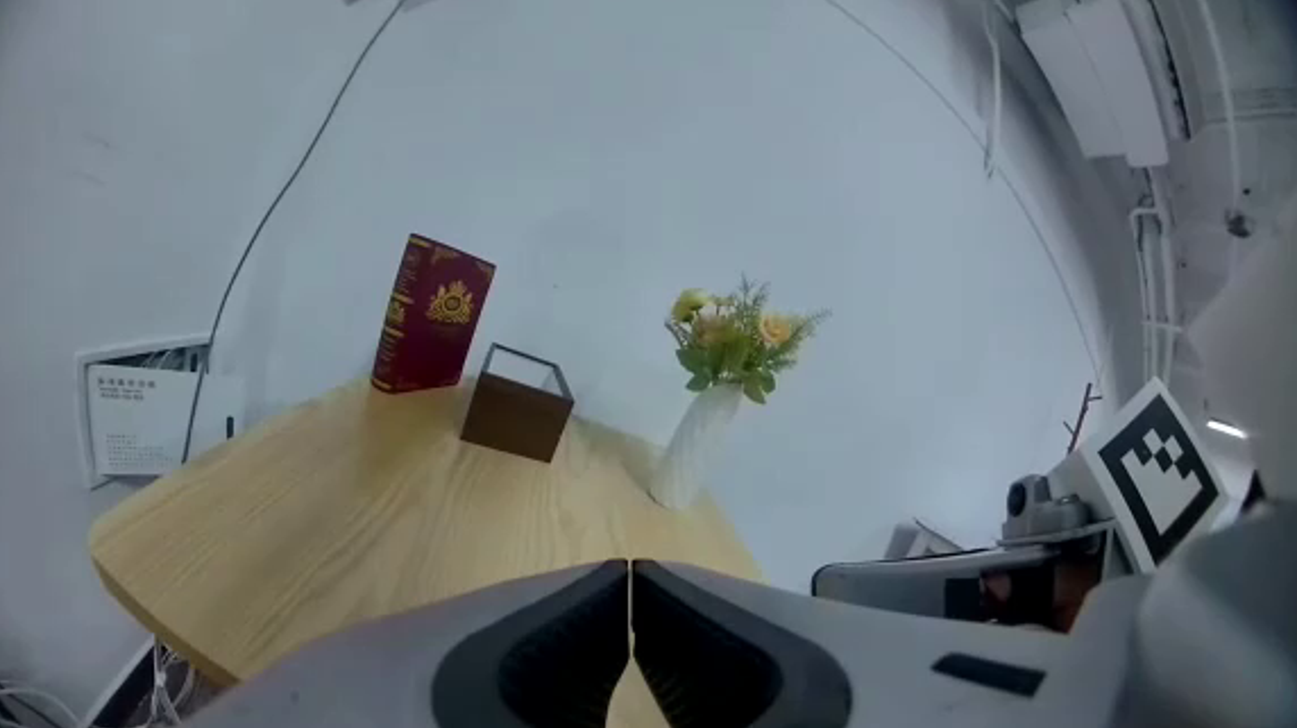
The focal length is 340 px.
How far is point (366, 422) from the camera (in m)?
0.344
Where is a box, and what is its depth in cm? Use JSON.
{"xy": [518, 409], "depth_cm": 42.0}
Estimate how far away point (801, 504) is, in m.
0.844
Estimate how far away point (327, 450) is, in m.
0.271
